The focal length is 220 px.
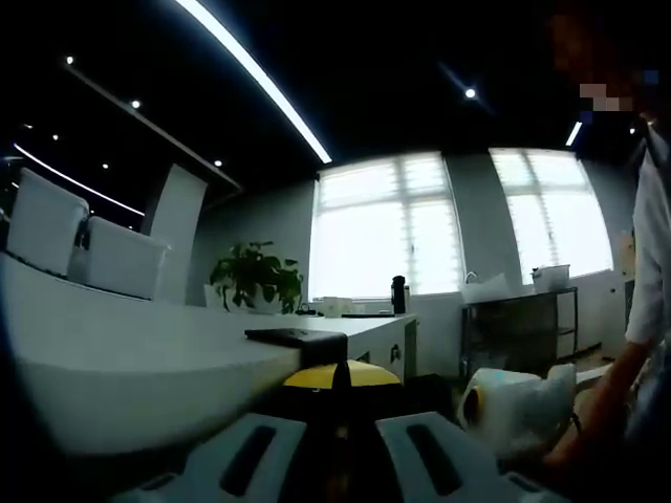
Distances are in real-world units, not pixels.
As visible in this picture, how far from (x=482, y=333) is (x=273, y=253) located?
2798 mm

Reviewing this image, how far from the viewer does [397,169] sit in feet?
9.002

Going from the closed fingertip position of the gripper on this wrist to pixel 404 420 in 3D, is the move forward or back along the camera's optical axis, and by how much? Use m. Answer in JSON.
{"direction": "back", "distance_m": 0.069}

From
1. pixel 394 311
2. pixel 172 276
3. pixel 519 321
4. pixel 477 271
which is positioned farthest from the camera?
pixel 172 276

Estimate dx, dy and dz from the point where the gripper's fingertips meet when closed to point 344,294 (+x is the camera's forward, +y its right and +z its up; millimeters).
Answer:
(2420, 29, -409)

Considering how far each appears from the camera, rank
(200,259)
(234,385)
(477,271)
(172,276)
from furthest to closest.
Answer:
(200,259)
(172,276)
(477,271)
(234,385)

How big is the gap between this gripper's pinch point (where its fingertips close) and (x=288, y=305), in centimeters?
86.3

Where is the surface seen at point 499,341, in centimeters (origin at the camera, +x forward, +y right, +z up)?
(155.8, 146.1, -79.6)

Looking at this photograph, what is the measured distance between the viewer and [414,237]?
7.923ft

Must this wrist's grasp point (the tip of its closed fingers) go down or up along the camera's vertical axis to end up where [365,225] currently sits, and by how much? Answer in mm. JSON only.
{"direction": "up", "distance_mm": 412}

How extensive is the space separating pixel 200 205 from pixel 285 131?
1.877 meters

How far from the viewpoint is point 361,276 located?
2530 millimetres

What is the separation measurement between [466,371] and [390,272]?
1328 millimetres

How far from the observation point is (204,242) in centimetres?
379.2

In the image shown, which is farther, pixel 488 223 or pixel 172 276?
pixel 172 276

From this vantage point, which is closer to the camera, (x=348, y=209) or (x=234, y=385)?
(x=234, y=385)

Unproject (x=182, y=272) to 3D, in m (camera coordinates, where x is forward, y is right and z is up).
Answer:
(2.693, -2.388, -0.265)

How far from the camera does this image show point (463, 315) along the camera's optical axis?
1.853 meters

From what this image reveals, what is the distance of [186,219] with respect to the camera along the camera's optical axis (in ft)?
9.156

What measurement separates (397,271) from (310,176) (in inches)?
78.64

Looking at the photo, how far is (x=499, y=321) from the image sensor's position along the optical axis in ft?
5.292

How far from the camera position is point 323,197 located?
121.04 inches

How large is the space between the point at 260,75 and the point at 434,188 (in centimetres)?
229.3

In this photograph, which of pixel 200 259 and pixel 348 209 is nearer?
pixel 348 209

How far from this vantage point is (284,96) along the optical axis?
168.9 centimetres

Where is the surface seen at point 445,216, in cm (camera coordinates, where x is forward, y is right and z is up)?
(234.0, 118.8, 45.0)

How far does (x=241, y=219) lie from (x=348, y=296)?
2.370m
